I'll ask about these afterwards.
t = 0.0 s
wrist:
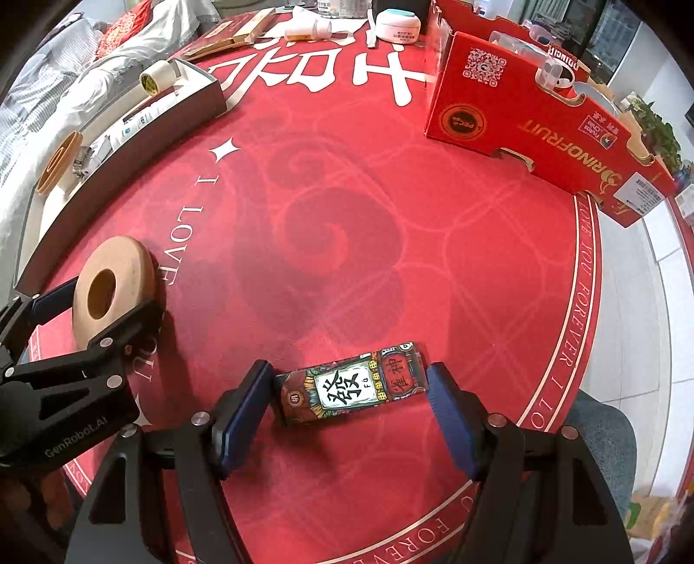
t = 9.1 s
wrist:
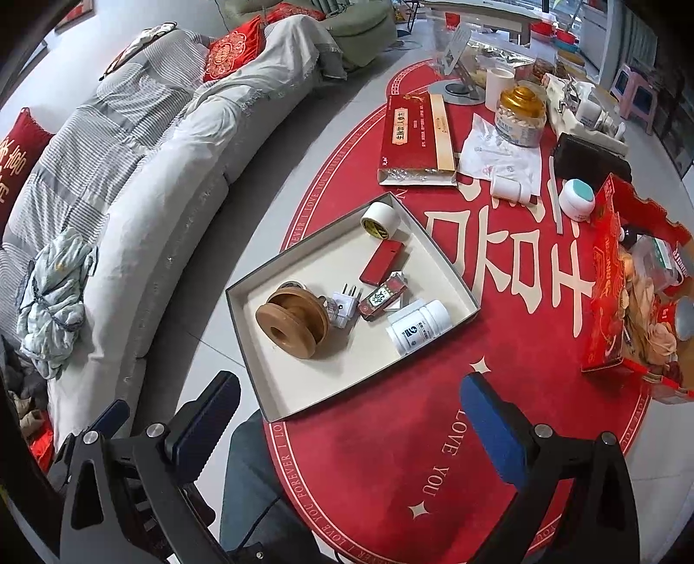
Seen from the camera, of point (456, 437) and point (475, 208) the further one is point (475, 208).
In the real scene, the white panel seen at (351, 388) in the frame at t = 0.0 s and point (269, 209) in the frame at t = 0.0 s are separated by 11 cm, point to point.
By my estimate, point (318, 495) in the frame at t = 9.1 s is 27 cm from the camera.
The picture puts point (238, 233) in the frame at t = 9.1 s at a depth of 105 cm.
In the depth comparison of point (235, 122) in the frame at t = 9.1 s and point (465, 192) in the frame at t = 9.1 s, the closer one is point (465, 192) in the frame at t = 9.1 s.
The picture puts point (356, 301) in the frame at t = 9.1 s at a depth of 33 cm.
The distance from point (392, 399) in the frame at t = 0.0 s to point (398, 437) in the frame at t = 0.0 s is 2 cm.
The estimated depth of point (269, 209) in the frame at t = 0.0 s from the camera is 15 cm.
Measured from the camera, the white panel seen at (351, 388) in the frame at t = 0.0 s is 11 cm away.
